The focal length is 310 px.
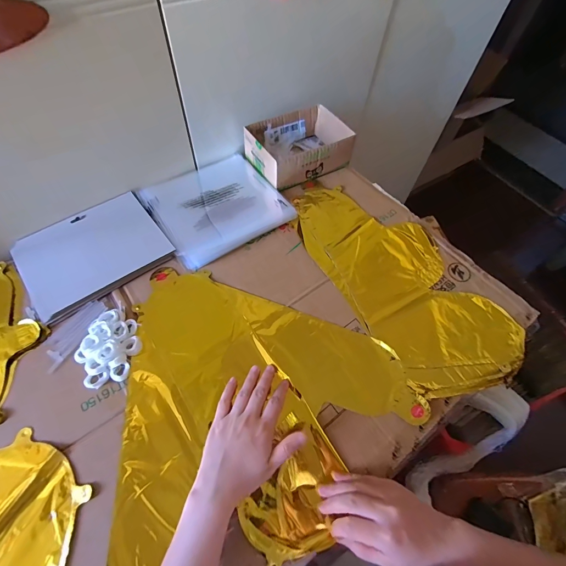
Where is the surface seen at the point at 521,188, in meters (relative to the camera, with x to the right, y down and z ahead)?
(1.571, -0.626, 2.046)

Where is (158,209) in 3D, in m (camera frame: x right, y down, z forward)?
(-0.220, -0.130, 0.554)

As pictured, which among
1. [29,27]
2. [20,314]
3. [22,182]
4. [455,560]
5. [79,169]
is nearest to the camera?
[455,560]

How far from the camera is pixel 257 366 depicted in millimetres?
425

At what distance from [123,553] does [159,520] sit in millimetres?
40

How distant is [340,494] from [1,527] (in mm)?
360

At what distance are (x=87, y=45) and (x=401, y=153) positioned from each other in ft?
4.096

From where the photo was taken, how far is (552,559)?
0.316 m

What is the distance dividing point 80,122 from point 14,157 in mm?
130

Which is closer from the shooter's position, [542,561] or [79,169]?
[542,561]

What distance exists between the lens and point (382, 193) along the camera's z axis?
2.034 ft

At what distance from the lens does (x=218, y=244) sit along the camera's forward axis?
0.525 metres

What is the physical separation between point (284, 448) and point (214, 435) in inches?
3.28

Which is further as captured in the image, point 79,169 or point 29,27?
point 79,169

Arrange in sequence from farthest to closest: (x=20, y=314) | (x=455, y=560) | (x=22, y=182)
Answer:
(x=22, y=182) > (x=20, y=314) > (x=455, y=560)

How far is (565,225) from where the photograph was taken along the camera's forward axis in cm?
161.3

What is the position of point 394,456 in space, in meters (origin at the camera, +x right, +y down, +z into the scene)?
(0.139, 0.216, 0.391)

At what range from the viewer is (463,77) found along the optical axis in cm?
103.8

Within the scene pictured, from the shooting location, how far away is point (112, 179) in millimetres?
630

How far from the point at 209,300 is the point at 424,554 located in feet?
1.257

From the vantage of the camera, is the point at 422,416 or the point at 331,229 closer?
the point at 422,416

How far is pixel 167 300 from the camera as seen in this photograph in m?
0.474

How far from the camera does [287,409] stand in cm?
40.0
